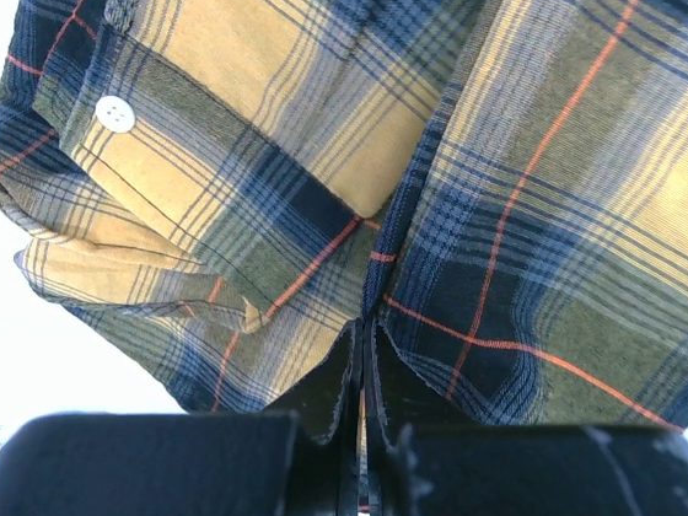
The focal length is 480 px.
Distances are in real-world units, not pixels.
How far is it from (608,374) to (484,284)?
5.2 centimetres

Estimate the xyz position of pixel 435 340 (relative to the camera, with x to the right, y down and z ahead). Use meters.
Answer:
(0.032, 0.029, 0.168)

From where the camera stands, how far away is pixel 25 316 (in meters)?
0.284

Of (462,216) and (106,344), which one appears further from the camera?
(106,344)

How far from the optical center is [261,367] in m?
0.205

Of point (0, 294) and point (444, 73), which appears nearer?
point (444, 73)

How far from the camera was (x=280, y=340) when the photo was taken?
0.660 ft

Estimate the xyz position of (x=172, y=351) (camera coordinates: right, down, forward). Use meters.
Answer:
(-0.081, 0.045, 0.232)

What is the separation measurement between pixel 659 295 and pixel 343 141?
0.109 meters

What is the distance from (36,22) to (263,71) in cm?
9.1

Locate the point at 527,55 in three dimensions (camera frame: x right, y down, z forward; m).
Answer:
(0.049, -0.054, 0.127)

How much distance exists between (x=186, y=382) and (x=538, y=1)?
209 mm

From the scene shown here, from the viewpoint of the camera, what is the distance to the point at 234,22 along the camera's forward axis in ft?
0.492

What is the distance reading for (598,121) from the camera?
0.429 ft

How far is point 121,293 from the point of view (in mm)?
211

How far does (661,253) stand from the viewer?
13.7 cm

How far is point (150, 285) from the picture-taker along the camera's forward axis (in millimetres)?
206

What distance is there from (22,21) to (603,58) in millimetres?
195

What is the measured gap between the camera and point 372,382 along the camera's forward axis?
94 millimetres

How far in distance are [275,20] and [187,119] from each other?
44 mm

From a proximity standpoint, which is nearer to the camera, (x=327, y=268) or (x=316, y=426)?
(x=316, y=426)

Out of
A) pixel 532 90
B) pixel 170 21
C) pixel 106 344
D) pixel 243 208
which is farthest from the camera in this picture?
pixel 106 344

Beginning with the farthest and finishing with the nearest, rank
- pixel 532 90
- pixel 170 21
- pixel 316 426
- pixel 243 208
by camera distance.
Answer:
pixel 243 208, pixel 170 21, pixel 532 90, pixel 316 426
